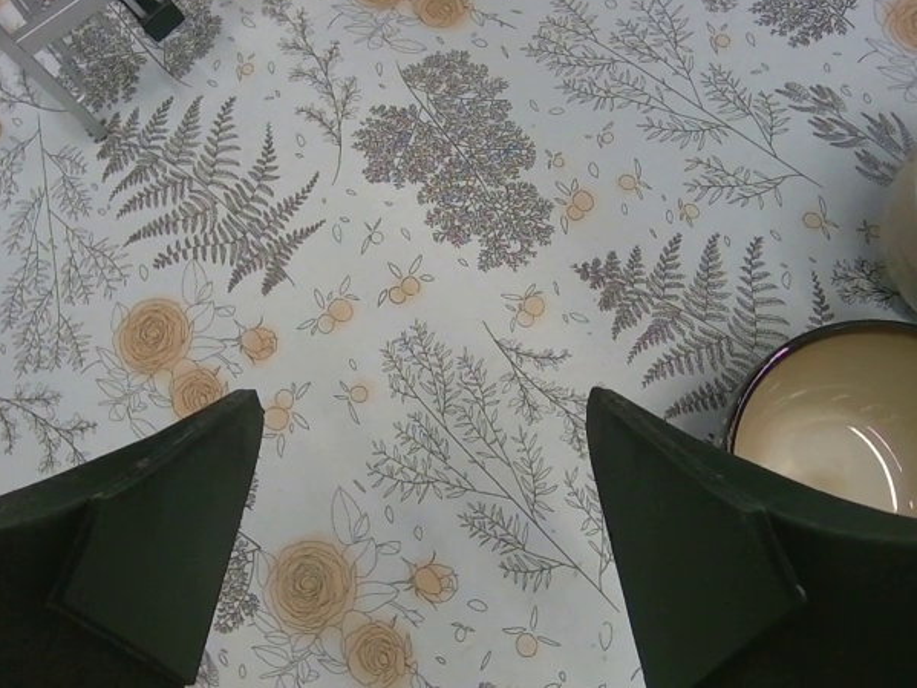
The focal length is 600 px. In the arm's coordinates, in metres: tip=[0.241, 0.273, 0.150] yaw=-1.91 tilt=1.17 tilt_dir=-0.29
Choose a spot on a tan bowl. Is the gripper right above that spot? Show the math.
Tan bowl: at (822, 416)
Spot straight below the gripper: (456, 451)
Offset right in the image ~ 0.157 m
Offset up in the image ~ 0.013 m
Image right, in the arm's axes = (cos(yaw), sin(yaw)) = (cos(-1.91), sin(-1.91)) = (-0.333, -0.943)
Image up, in the arm's axes = (-sin(yaw), cos(yaw)) = (0.943, -0.333)
Move = offset right * image right + offset up * image up = 0.157 * (-0.333, -0.943) + 0.013 * (0.943, -0.333) = (-0.040, -0.152) m
Goal = tip + move = (0.241, 0.273) + (-0.040, -0.152) = (0.201, 0.121) m
Distance to move = sqrt((-0.040)**2 + (-0.152)**2) = 0.157 m
Lined up (within 0.02 m)? 0.157 >= 0.02, so no
